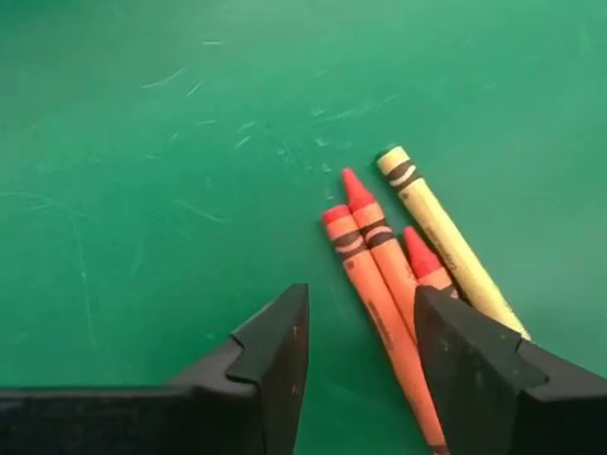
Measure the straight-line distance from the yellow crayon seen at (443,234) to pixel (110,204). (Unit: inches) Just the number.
3.8
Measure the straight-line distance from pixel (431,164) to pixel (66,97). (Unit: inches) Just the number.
4.5
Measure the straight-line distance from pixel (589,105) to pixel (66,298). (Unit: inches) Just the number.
6.7
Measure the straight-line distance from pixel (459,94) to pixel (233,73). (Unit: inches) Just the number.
2.8
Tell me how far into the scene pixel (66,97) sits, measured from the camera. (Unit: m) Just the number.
0.129
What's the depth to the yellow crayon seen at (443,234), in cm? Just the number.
11.5
